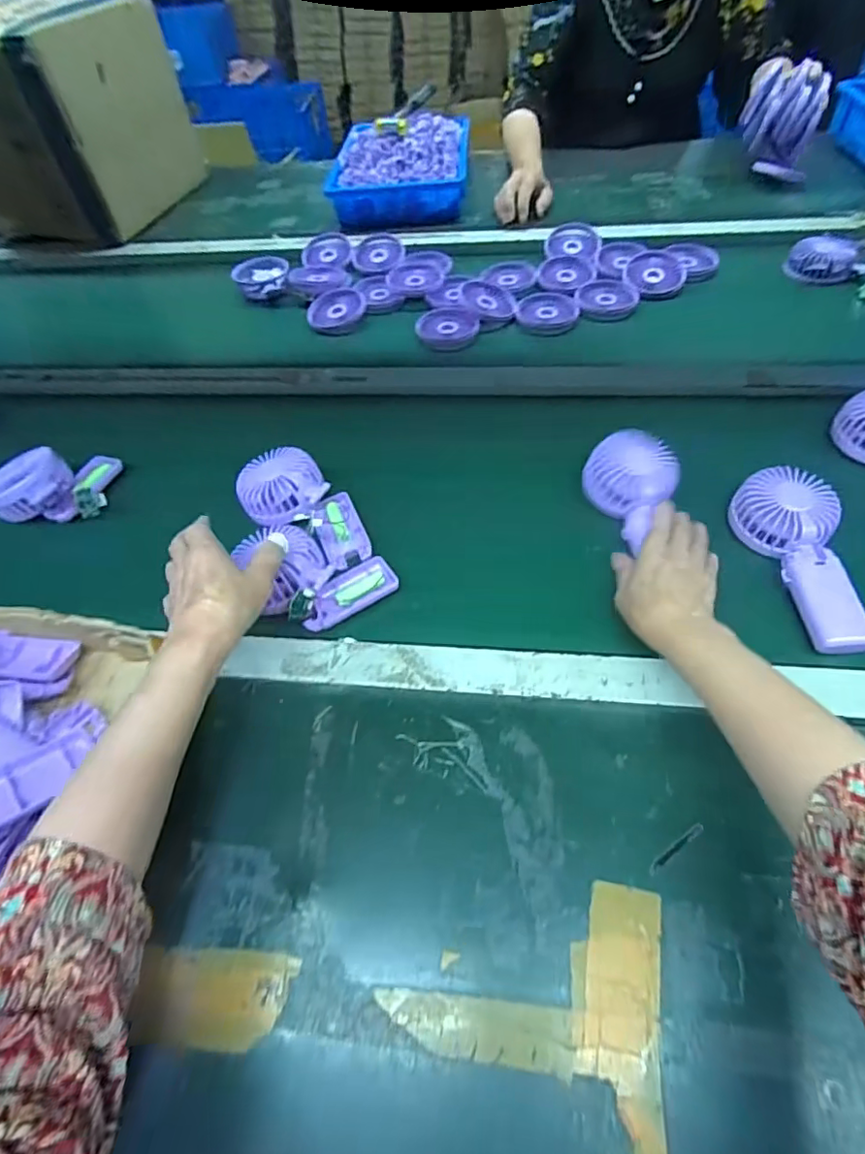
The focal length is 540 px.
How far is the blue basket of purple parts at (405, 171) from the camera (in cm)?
104.4
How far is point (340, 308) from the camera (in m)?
0.83
